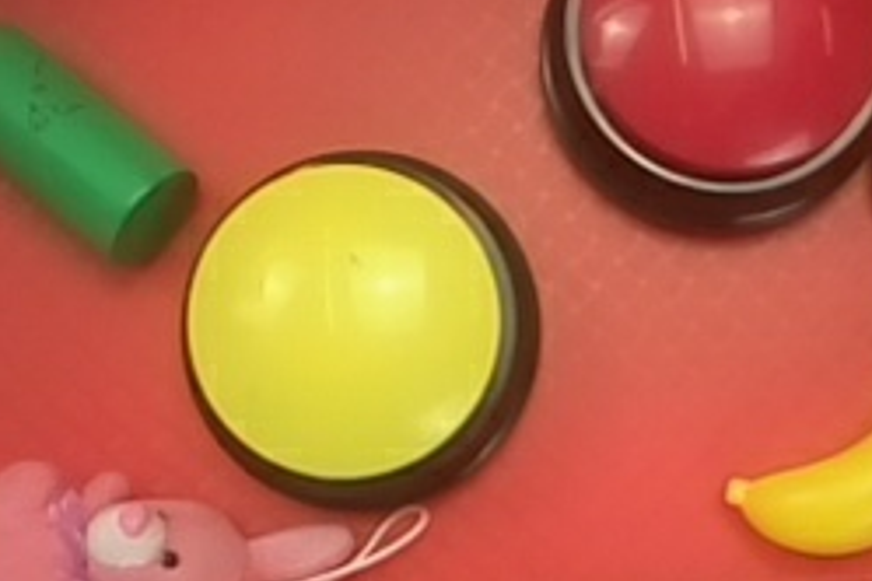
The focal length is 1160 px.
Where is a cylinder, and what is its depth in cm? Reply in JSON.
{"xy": [57, 145], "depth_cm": 25.9}
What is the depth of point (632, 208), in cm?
28.6
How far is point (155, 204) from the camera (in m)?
0.267
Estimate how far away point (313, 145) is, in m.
0.286
